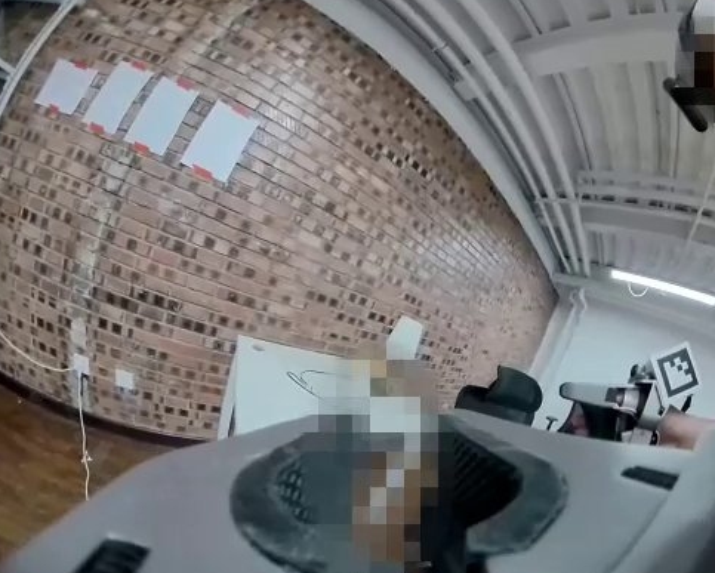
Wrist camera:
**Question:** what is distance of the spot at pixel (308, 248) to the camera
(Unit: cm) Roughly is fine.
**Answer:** About 105 centimetres

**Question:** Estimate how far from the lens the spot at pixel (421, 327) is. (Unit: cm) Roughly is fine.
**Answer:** About 99 centimetres

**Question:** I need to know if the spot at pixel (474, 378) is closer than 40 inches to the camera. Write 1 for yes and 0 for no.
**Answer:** 0

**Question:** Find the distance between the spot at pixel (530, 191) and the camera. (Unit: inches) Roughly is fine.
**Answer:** About 71 inches

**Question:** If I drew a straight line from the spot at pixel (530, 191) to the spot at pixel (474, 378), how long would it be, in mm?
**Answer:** About 2063 millimetres

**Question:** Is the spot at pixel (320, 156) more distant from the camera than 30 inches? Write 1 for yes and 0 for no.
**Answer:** 1

